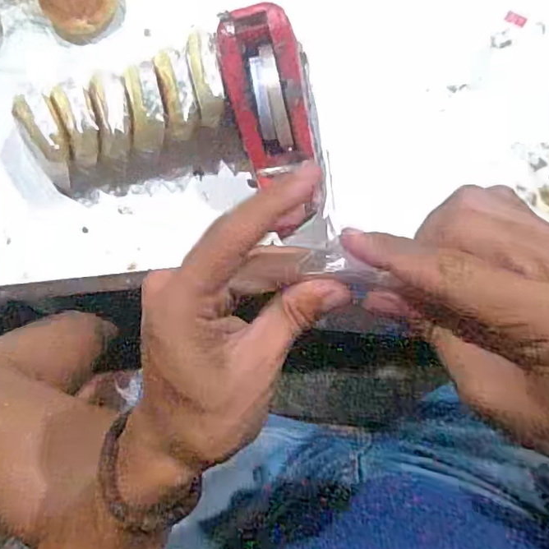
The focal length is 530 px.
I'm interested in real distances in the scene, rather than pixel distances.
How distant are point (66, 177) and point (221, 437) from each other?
403 mm

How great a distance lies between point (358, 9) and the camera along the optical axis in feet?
1.87

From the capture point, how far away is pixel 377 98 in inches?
22.59

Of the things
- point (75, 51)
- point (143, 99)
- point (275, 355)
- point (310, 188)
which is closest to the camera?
point (310, 188)

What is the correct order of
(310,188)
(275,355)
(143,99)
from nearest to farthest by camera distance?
1. (310,188)
2. (275,355)
3. (143,99)

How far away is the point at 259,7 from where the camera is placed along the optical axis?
1.512 feet

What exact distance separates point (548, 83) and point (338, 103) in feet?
0.66

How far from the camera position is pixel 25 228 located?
58.3cm

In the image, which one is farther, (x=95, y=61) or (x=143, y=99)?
(x=95, y=61)

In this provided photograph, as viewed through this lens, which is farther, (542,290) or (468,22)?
(468,22)

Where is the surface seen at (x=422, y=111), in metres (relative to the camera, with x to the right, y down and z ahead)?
(0.151, -0.174, 0.574)

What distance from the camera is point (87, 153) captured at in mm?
522

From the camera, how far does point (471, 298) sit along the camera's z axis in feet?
0.71

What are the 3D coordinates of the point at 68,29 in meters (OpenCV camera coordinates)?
(-0.230, -0.274, 0.532)

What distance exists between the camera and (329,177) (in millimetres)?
576

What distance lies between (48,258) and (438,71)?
473mm

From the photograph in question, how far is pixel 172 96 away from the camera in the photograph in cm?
48.7

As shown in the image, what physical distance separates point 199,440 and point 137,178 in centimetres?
38.7

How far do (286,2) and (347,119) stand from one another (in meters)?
0.15

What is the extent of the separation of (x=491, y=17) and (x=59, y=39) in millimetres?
466

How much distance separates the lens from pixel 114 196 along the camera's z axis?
0.58m

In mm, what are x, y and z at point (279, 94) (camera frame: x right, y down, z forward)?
(5, -163, 470)

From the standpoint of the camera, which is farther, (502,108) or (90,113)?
(502,108)
